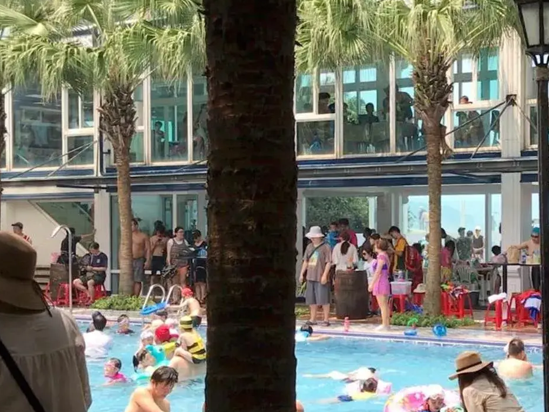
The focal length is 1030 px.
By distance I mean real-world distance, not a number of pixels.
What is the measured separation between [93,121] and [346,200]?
668 cm

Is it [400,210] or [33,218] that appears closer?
[400,210]

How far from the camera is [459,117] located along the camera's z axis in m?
20.3

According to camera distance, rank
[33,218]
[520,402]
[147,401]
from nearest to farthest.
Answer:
1. [147,401]
2. [520,402]
3. [33,218]

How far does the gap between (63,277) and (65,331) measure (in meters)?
20.0

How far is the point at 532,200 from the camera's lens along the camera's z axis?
808 inches

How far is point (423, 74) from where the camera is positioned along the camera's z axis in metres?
17.1

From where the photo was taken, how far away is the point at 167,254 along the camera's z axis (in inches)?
855

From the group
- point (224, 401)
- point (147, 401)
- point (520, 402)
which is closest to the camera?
point (224, 401)

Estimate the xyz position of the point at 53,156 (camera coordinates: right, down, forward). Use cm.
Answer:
(-563, -127, 2745)

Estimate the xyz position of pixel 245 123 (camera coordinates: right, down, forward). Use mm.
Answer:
(-70, -202, 2567)

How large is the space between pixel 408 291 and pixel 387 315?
70.3 inches

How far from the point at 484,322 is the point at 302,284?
5.11 metres

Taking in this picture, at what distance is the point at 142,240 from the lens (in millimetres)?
22584

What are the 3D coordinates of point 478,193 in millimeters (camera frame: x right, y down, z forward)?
(4554, -283, 22822)

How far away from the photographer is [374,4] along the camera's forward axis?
1748 centimetres

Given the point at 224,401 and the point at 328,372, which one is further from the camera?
the point at 328,372

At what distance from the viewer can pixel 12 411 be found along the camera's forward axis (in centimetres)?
329

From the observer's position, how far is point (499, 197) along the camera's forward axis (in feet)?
74.4

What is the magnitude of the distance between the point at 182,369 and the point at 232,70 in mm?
10529

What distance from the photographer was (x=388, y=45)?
1771 centimetres

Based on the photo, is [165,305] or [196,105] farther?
[196,105]

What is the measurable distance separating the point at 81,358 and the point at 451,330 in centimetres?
1320
